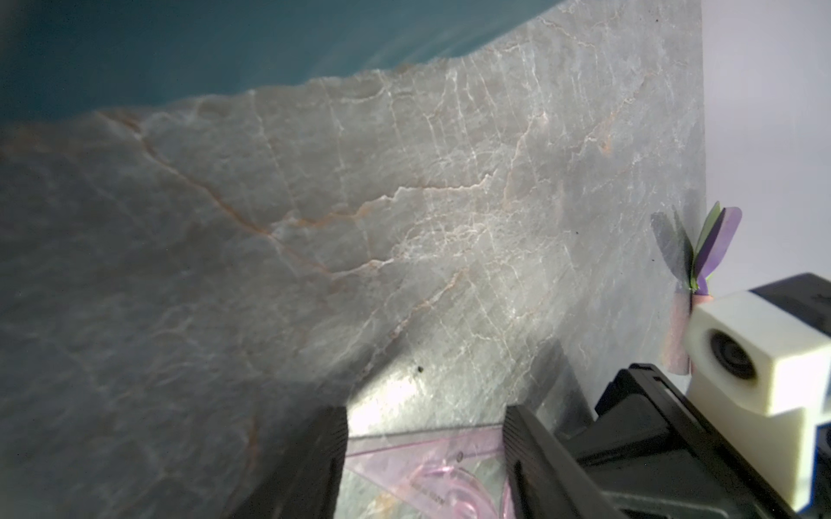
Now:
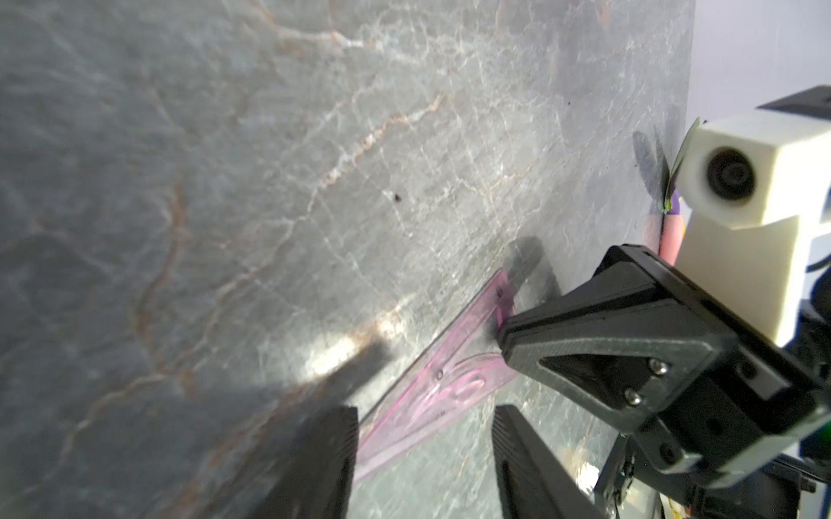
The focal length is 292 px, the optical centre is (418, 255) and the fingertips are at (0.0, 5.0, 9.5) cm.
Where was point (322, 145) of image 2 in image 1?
[360, 348]
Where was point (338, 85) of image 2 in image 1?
[374, 297]
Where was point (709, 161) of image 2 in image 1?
[710, 335]
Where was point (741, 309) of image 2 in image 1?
[756, 464]
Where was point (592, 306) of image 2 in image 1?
[606, 452]
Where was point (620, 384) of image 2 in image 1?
out of view
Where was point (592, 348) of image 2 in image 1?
[610, 502]
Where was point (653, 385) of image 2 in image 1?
out of view
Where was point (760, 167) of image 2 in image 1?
[760, 367]
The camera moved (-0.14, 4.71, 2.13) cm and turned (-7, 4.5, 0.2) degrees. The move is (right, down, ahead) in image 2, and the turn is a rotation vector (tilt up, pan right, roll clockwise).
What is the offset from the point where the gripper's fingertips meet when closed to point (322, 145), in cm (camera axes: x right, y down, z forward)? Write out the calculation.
Same point in image 1: (360, 348)
Lens distortion: small
Without the rotation = (360, 348) rotated by (7, -4.5, -0.2) degrees = (338, 312)
Shift in y = 312 - 145 = 167 px
Pixels from centre = 312 - 255 = 57 px
Depth = (focal length × move down - pixels from centre × move ahead) / shift = (292 × 4.71 - 57 × 2.13) / 167 = (1375.32 - 121.41) / 167 = 1253.91 / 167 = 7.5 cm
Right of the camera = (x - centre x) × depth / focal length = (322 - 418) × 7.5 / 292 = -2.5 cm
Down from the camera = (y - centre y) × depth / focal length = (145 - 255) × 7.5 / 292 = -2.8 cm
Offset = (right, down, depth) - fingertips = (-2.5, -2.8, 7.5) - (0.0, 5.0, 9.5) = (-2.5, -7.8, -2.0) cm
If I closed now, would that point be between the fingertips? no
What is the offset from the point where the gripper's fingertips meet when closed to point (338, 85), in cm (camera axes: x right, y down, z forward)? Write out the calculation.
Same point in image 1: (374, 297)
Lens distortion: small, but non-square pixels can throw off triangulation
Depth ≈ 8.3 cm
Right of the camera ≈ -2.3 cm
Down from the camera ≈ -4.5 cm
Offset = (right, down, depth) - fingertips = (-2.3, -4.5, 8.3) - (0.0, 5.0, 9.5) = (-2.3, -9.5, -1.2) cm
If I closed now, would that point be between the fingertips? no
